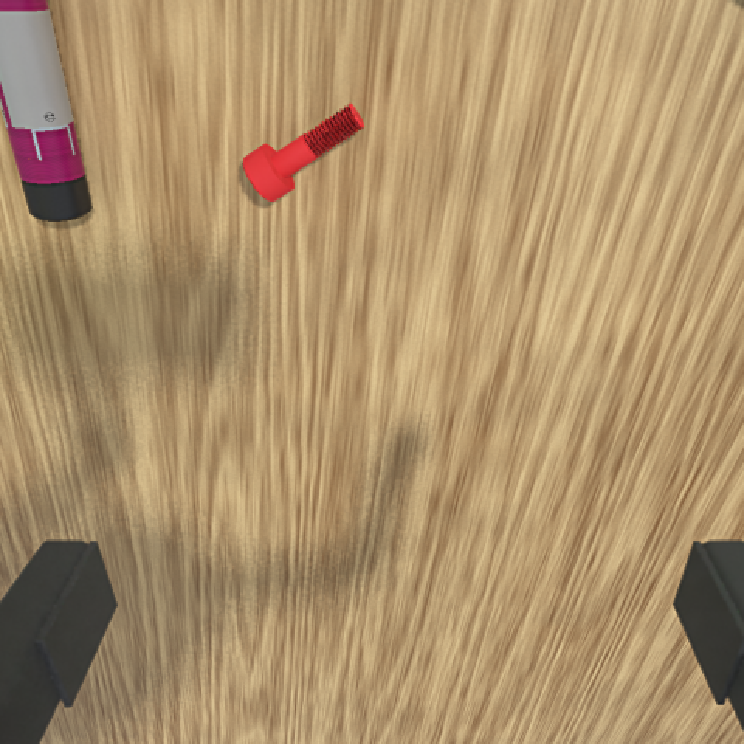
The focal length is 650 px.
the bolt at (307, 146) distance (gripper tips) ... 12.8 centimetres
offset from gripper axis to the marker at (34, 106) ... left by 9.7 centimetres / up by 5.7 centimetres
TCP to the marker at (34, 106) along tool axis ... 11.2 centimetres
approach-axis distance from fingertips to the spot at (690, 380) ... 13.1 centimetres
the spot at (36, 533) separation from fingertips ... 24.3 centimetres
